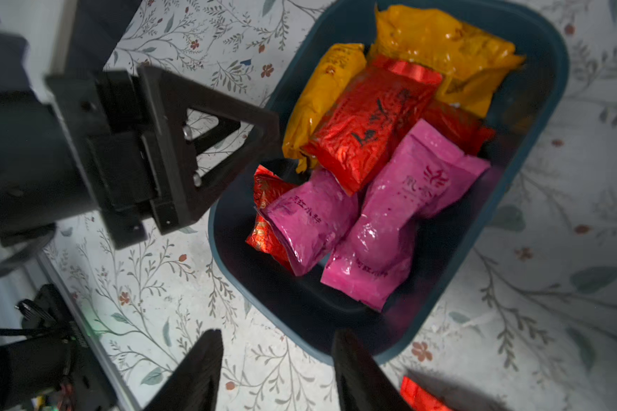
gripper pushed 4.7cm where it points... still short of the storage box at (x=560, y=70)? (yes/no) Yes
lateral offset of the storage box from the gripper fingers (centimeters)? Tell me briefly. Estimate: 15.6cm right.
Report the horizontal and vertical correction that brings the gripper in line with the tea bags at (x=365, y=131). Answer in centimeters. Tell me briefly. 5.7cm right and 5.8cm up in the tool frame.
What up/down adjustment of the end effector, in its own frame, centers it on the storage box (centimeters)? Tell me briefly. Nudge it 9.3cm up.
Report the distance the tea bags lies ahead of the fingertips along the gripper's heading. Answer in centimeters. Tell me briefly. Looks like 10.6cm.
